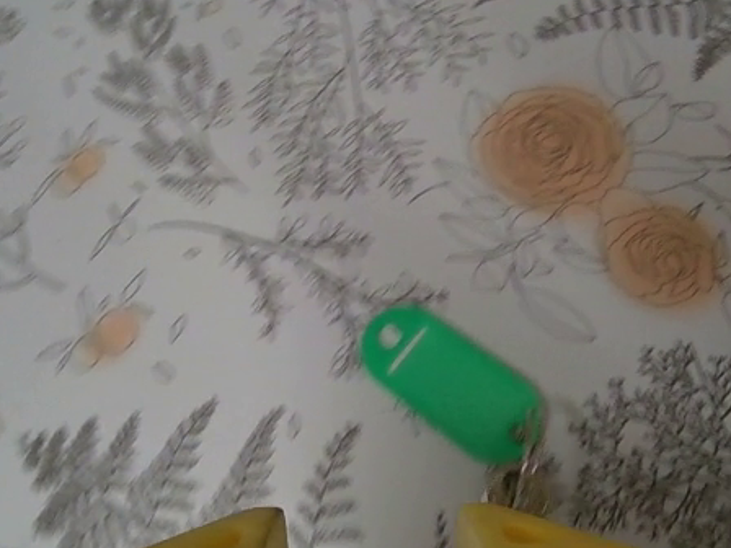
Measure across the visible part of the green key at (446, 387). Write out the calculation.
True size ≈ 2.3 cm
Edges: (422, 420), (479, 344)
Size in the image = √((479 - 422)² + (420 - 344)²) = 95 px
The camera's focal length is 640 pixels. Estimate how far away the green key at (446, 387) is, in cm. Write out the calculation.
Distance = focal length · true size / size in the image = 640 · 2.3 / 95 = 15.5 cm
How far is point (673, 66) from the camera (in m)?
0.178
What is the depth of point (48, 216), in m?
0.192
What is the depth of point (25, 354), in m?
0.177
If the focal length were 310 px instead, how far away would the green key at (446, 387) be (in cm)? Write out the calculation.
Distance = focal length · true size / size in the image = 310 · 2.3 / 95 = 7.5 cm
